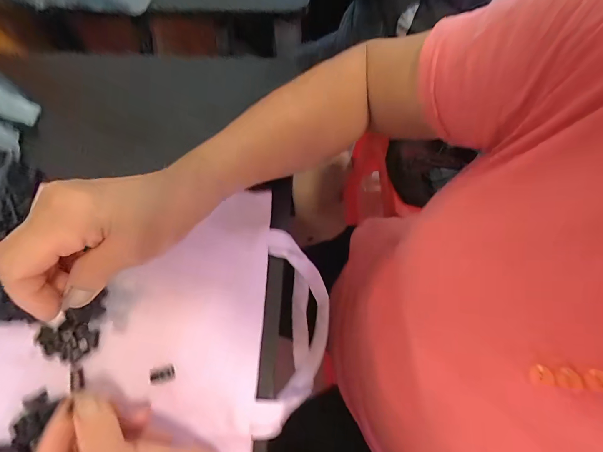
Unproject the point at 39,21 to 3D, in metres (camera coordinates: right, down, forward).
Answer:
(-0.382, -0.298, 0.456)

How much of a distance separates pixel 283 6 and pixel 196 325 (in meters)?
0.627

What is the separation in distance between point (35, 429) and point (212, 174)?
0.254 m

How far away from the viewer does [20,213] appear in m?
0.332

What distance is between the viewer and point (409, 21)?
681 mm

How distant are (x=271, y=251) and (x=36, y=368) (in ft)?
0.748

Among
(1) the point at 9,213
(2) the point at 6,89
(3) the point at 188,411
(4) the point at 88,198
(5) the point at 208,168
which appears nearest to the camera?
(4) the point at 88,198

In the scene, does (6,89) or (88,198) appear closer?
(88,198)

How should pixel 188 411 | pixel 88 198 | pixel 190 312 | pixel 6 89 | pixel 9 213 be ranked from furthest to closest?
pixel 6 89, pixel 9 213, pixel 190 312, pixel 188 411, pixel 88 198

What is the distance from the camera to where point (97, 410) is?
8.43 inches

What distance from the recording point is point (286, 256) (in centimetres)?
30.2

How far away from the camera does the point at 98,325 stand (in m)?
0.285

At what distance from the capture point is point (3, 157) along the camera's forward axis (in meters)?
0.341

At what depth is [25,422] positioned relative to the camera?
0.255 meters

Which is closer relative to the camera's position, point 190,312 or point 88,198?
point 88,198

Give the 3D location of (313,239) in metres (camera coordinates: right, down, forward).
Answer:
(0.043, 0.049, 1.096)

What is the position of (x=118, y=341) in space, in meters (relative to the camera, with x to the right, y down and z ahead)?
(-0.164, 0.103, 0.280)

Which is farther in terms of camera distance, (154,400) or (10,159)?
(10,159)

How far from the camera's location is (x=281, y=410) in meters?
0.259

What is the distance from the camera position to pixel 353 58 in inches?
12.04

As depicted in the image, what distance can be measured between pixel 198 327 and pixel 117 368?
3.00 inches

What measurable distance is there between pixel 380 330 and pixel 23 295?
27.7 centimetres

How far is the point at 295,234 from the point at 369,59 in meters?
0.809
